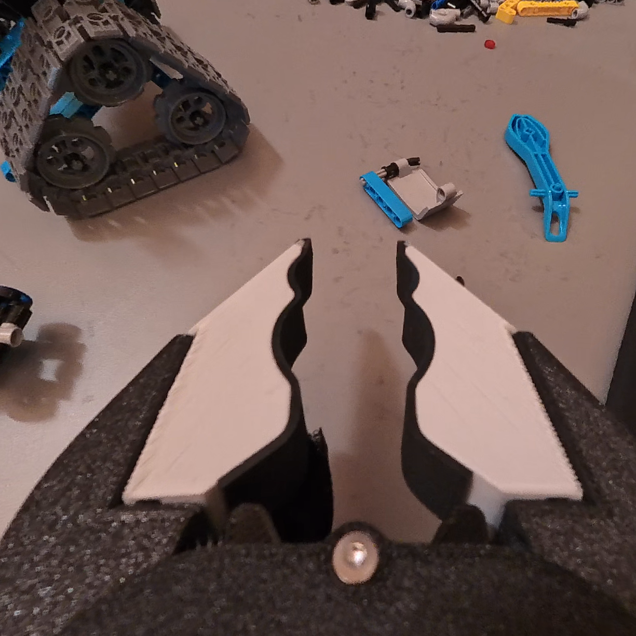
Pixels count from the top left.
How far into the scene is the surface at <116, 234>, counting from the camera, in cm? Number only.
22.1
Tell me: the surface at <412, 214> or the surface at <435, 85>, which is nearer the camera?
surface at <412, 214>
Next, the distance between the surface at <544, 469> and the surface at <412, 214>. Measure in cm. Number only.
18.1
Compute the depth of the surface at <544, 469> in camera coordinates. Measure in cm. Number only.
6.4
Can you tell me which is farther away, the surface at <129, 260> or the surface at <560, 61>?
surface at <560, 61>
How far into the scene is the surface at <610, 329>, counting from the camera, in cm? Number only.
19.5
